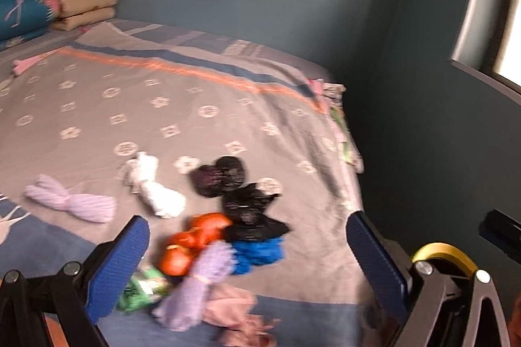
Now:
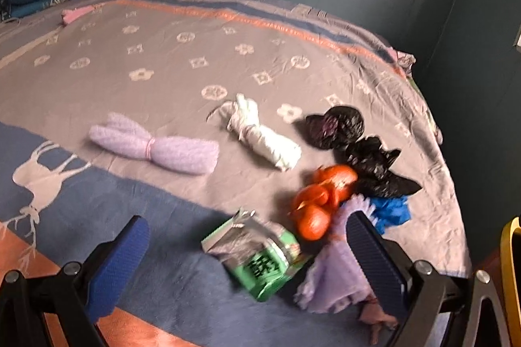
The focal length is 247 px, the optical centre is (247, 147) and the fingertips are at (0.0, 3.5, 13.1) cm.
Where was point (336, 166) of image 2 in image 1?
[210, 214]
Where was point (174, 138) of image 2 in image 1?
[83, 195]
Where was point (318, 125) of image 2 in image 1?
[204, 176]
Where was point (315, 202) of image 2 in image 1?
[183, 246]
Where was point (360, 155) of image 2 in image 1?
[240, 201]
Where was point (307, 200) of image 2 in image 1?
[173, 244]
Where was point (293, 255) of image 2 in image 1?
[158, 285]
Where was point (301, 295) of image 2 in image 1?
[157, 316]
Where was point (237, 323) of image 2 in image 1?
[117, 331]
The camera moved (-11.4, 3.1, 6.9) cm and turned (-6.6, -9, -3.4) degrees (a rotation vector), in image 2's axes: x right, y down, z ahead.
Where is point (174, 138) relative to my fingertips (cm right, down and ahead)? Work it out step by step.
In image 1: (83, 195)
Lens distortion: too large to triangulate
Depth by eye ~ 27.4 cm
Right of the camera ~ -8.3 cm
Down from the camera ~ -1.0 cm
Offset = (right, down, depth) - fingertips = (-8.3, -1.0, 27.4) - (0.0, 3.5, 13.1) = (-8.3, -4.5, 14.3) cm
Would the fingertips close on that exact spot? no
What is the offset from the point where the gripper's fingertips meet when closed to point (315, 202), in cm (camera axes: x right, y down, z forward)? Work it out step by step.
In image 1: (183, 246)
Lens distortion: too large to triangulate
Depth by eye ~ 24.3 cm
Right of the camera ~ 7.0 cm
Down from the camera ~ 5.7 cm
Offset = (right, down, depth) - fingertips = (7.0, 5.7, 24.3) - (0.0, 3.5, 13.1) = (7.0, 2.2, 11.2) cm
Would the fingertips close on that exact spot? no
